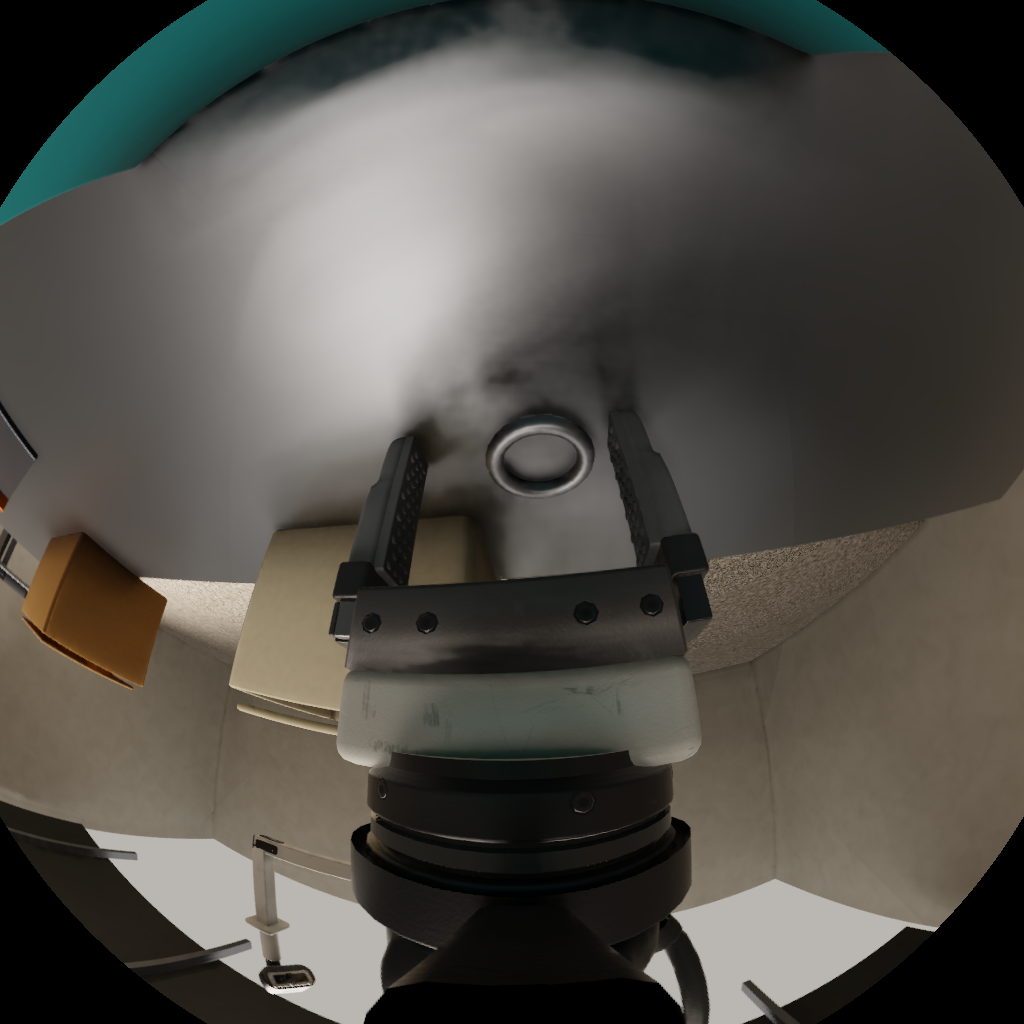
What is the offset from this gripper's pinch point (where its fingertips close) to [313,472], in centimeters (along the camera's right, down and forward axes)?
(-8.6, 1.0, 1.0)

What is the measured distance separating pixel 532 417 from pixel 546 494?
3.7cm

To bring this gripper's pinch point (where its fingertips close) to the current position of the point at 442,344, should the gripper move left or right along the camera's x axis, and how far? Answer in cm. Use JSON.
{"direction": "left", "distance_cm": 2.1}

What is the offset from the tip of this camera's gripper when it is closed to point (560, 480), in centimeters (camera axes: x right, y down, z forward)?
(1.9, 1.4, 1.2)

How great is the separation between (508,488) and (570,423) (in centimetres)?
3.7

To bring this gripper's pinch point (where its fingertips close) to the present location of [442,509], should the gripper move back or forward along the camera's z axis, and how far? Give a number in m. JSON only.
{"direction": "forward", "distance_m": 0.032}

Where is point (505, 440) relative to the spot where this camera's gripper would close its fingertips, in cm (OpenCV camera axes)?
(-0.2, 0.2, -0.8)

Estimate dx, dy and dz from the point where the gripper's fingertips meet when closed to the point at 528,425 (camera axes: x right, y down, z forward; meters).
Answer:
(0.005, -0.002, -0.012)

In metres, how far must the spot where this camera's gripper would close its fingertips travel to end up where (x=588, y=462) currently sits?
0.029

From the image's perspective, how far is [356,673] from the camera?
6.3cm

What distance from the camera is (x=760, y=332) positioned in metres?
0.088

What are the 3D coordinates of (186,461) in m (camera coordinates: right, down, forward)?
(-0.162, -0.025, 0.126)

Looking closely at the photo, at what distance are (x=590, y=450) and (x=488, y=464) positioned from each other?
37mm

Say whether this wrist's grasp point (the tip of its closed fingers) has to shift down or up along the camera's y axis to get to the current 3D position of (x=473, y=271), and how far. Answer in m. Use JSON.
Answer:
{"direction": "up", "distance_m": 0.037}

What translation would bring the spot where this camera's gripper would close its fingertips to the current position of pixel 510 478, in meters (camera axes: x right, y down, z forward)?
(-0.001, 0.014, 0.010)

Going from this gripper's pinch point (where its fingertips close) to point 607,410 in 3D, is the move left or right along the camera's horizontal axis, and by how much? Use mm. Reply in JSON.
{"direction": "right", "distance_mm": 33}

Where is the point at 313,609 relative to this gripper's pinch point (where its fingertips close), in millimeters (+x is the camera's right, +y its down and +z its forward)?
(-87, 69, 10)

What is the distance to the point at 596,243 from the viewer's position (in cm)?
7.3

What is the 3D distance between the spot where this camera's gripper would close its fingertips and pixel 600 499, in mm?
52

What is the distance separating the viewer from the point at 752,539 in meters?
0.187
